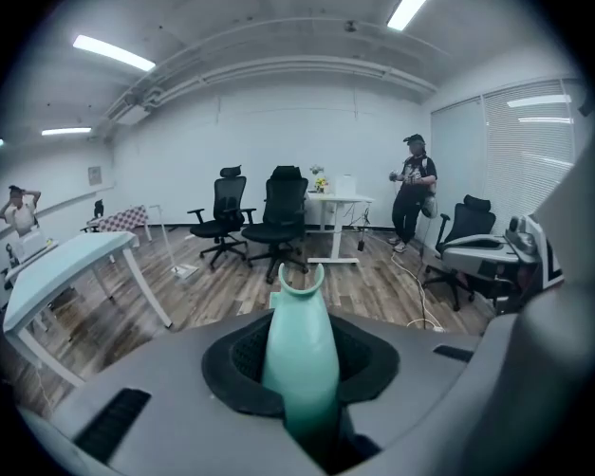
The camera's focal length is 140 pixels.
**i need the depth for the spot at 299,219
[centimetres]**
about 143.3cm

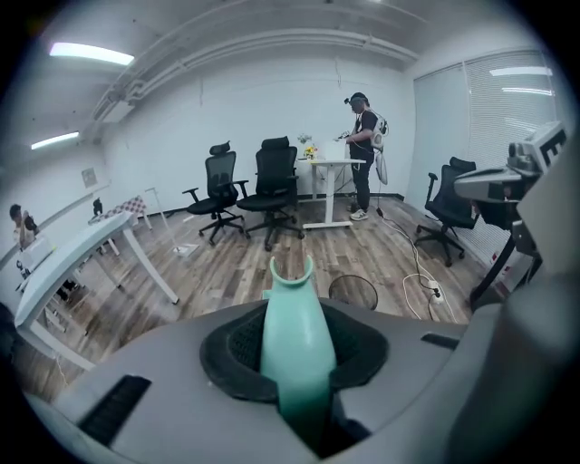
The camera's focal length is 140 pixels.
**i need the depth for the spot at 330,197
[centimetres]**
about 136.8cm

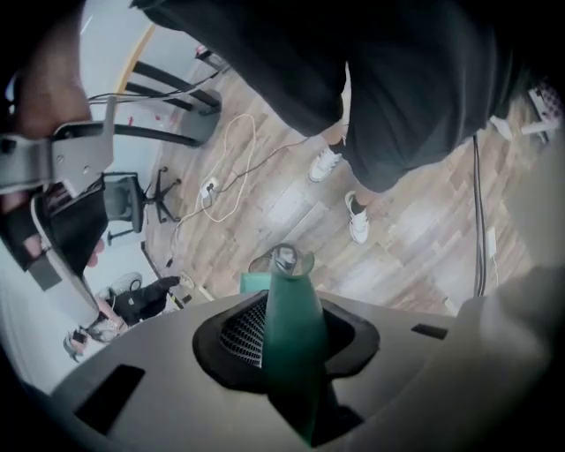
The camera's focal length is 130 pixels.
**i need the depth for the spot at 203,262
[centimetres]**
about 123.9cm

